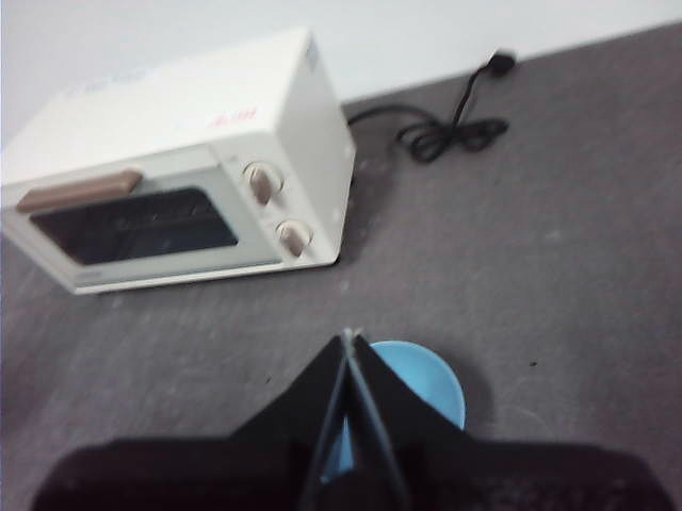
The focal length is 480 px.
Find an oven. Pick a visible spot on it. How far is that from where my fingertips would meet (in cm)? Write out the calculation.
Where the fingertips would meet: pixel (349, 346), depth ~ 13.4 cm
Oven: pixel (172, 171), depth ~ 44.8 cm
Forward = object depth - fingertip depth = 44.8 - 13.4 = 31.4 cm
Right of the fingertips ~ -16.5 cm
Down from the fingertips ~ -10.2 cm
Total distance = sqrt(forward**2 + right**2 + down**2) = sqrt(31.4**2 + (-16.5)**2 + (-10.2)**2) = 36.9 cm
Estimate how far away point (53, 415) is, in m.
0.53
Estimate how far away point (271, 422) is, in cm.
8.3
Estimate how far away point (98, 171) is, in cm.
45.5
